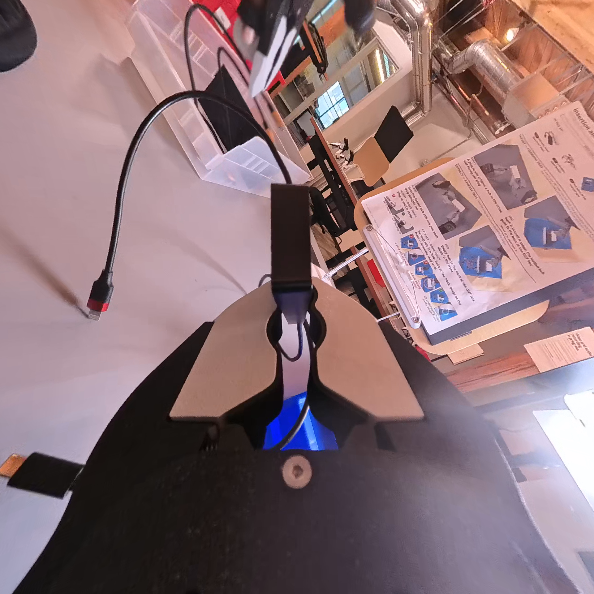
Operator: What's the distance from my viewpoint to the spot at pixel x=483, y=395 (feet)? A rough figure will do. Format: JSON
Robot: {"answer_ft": 7}
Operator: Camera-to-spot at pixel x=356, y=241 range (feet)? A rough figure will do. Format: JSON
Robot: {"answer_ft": 14}
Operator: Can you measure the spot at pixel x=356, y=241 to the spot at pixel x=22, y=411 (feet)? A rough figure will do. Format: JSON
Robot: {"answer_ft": 15}
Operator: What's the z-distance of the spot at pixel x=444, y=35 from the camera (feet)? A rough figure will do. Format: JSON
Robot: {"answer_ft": 11}
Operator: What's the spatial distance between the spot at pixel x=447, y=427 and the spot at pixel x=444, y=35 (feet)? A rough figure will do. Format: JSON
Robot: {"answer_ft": 18}
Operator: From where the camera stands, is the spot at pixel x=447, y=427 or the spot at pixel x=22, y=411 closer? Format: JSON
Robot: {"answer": "spot at pixel x=447, y=427"}
